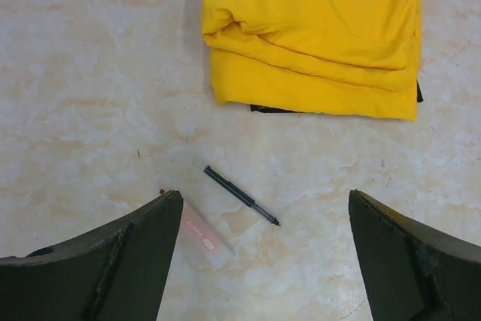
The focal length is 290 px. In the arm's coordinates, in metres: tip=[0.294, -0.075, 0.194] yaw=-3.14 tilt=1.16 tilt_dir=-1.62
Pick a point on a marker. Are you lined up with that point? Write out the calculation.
Marker: pixel (246, 200)
Spot straight below the gripper: (245, 223)
Error right in the picture ≈ 0.000 m
Error up in the picture ≈ 0.025 m
Picture right, in the arm's axes = (cos(yaw), sin(yaw)) = (cos(-3.14), sin(-3.14)) = (-1.000, -0.002)
Picture up, in the arm's axes = (-sin(yaw), cos(yaw)) = (0.002, -1.000)
Move = error right * picture right + error up * picture up = 0.000 * (-1.000, -0.002) + 0.025 * (0.002, -1.000) = (0.000, -0.025) m
Goal = tip + move = (0.294, -0.075) + (0.000, -0.025) = (0.294, -0.100) m
Distance to move = sqrt(0.000^2 + (-0.025)^2) = 0.025 m
Lined up (within 0.02 m)? 0.025 >= 0.02, so no
